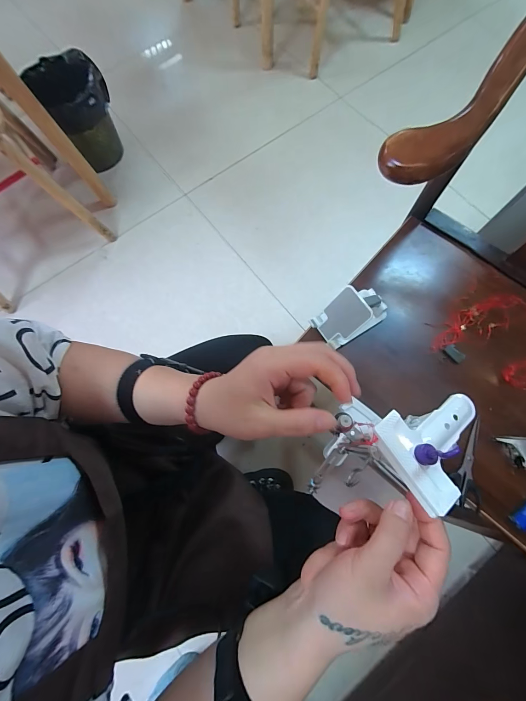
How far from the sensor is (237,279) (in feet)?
3.31

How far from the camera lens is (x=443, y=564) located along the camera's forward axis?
22.2 cm

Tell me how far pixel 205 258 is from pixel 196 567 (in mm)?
903

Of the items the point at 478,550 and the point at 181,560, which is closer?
the point at 181,560

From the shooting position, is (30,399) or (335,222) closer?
(30,399)

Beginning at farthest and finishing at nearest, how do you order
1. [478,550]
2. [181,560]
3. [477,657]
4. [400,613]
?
[478,550], [477,657], [181,560], [400,613]

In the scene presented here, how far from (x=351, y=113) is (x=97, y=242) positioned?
112.5cm

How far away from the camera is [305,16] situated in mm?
1447

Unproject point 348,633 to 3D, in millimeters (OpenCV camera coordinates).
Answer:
(59, 195, 205)

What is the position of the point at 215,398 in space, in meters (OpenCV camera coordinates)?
(-0.042, 0.042, 0.261)

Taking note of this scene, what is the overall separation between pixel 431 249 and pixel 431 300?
0.361ft

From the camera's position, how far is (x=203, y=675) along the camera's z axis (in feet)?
0.81

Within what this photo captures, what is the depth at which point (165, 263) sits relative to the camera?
1059 mm

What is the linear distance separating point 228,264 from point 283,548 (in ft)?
2.83

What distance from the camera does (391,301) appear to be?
53.8cm

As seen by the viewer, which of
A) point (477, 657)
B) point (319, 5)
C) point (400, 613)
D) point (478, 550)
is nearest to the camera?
point (400, 613)

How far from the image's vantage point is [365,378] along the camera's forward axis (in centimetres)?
49.9

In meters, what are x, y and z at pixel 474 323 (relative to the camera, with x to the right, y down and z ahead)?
(0.368, -0.048, 0.518)

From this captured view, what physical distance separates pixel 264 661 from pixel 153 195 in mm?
1309

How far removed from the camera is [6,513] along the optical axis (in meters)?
0.21

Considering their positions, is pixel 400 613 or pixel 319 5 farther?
pixel 319 5

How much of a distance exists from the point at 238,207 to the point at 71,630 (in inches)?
45.58

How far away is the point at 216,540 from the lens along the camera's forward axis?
425 millimetres
